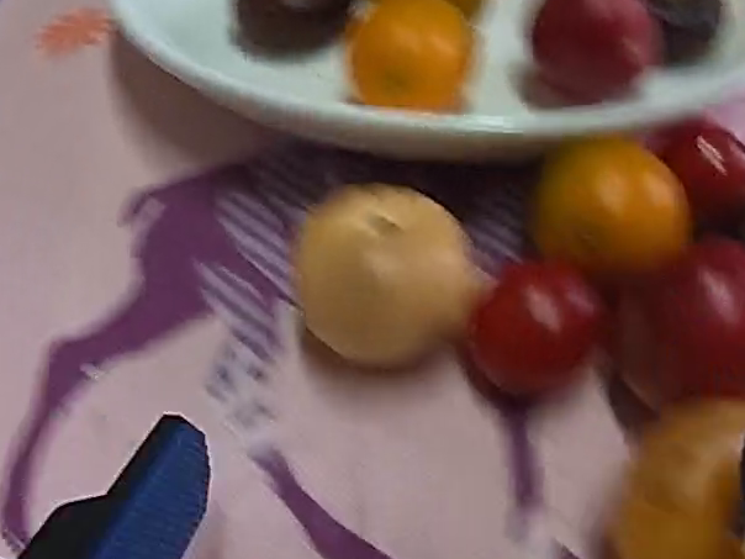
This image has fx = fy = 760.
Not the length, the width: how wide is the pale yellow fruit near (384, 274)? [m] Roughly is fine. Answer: Approx. 0.04 meters.
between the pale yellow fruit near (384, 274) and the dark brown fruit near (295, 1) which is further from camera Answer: The dark brown fruit.
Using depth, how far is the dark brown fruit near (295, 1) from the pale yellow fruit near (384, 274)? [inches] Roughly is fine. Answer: Approx. 5 inches.
